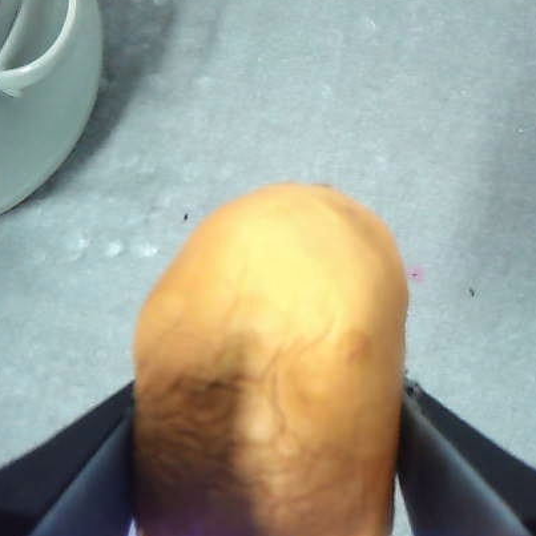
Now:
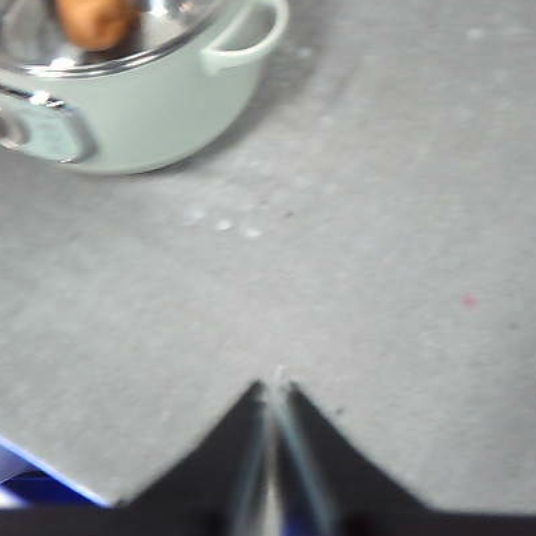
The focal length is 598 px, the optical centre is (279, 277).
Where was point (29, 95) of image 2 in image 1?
out of view
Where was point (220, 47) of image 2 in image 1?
[6, 64]
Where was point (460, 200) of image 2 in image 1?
[384, 145]
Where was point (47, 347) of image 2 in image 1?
out of view
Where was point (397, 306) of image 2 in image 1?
hidden
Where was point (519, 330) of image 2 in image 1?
[480, 296]
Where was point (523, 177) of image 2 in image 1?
[456, 94]
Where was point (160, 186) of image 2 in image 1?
[31, 220]
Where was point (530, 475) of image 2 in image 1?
hidden
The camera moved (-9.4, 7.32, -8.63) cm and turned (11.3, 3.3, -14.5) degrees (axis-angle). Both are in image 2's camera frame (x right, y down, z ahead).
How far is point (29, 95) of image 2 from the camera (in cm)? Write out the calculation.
Match in image 1: out of view, so can't triangulate
Depth by eye ≈ 39.9 cm
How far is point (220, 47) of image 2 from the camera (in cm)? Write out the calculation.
Match in image 1: (6, 64)
Lens distortion: small
With the camera's turn undone = (6, 64) rotated by (-11.3, -3.3, 14.5) degrees = (27, 123)
Parallax in x = 27 − 220 = -193 px
Pixels from centre = 27 − 279 = -252 px
Depth = (focal length × move right − pixels from centre × move ahead) / parallax = (598 × (-9.4) − (-252) × (-8.63)) / (-193) = (-5621.2 − 2174.76) / (-193) = -7795.96 / (-193) = 40.4 cm
